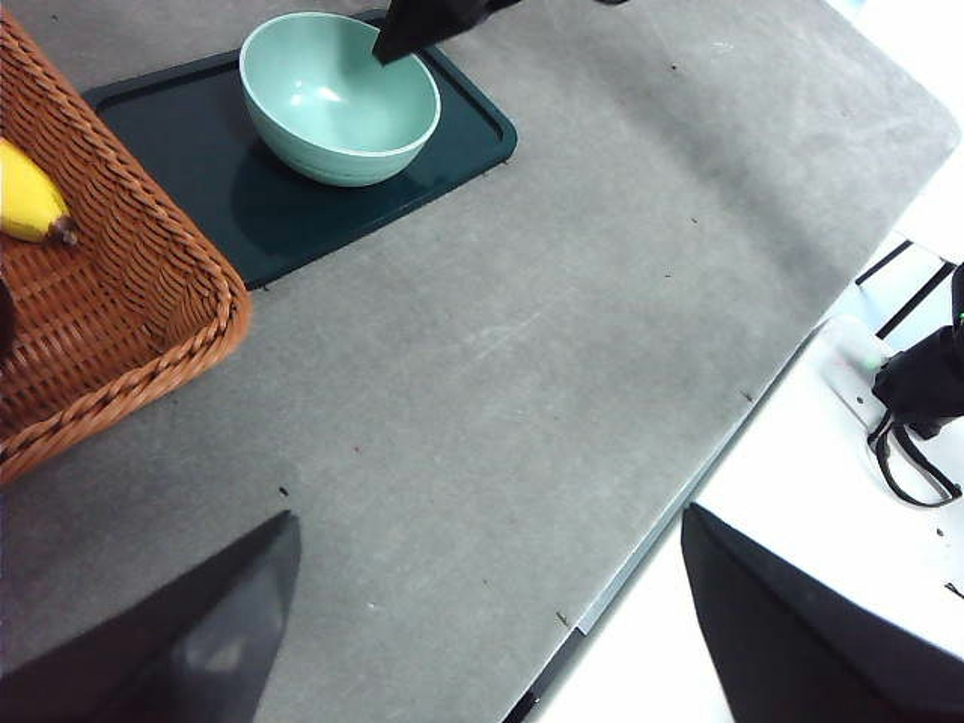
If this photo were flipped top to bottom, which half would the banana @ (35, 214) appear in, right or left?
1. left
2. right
1.
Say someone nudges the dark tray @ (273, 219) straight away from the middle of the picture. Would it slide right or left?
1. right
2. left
2.
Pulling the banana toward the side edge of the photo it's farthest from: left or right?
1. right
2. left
1.
